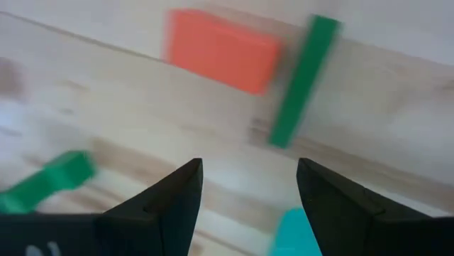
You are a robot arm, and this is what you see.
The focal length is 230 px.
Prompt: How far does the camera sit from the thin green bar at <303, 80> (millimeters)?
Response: The depth is 120 mm.

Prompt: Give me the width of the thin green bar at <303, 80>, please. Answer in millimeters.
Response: The thin green bar at <303, 80>: about 12 mm.

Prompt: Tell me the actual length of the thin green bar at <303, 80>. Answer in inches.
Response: Probably 2.9 in.

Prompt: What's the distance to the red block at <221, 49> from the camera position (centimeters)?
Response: About 11.9 cm from the camera.

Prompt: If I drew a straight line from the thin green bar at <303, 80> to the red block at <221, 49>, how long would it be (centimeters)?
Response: Best guess: 4.6 cm.

